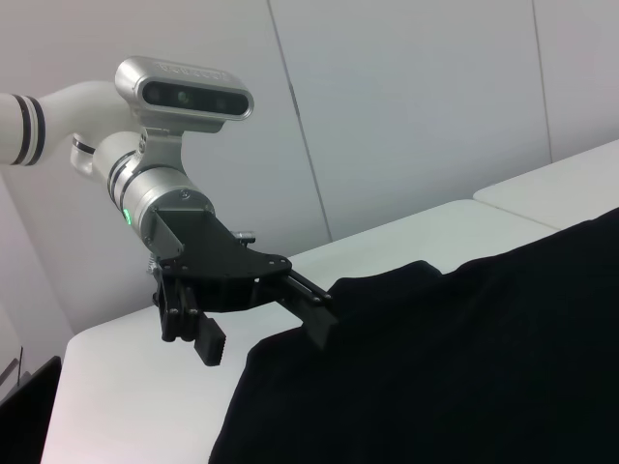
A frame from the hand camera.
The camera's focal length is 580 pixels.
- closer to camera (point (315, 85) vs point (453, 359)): point (453, 359)
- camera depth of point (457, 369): 48 cm
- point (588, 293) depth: 54 cm
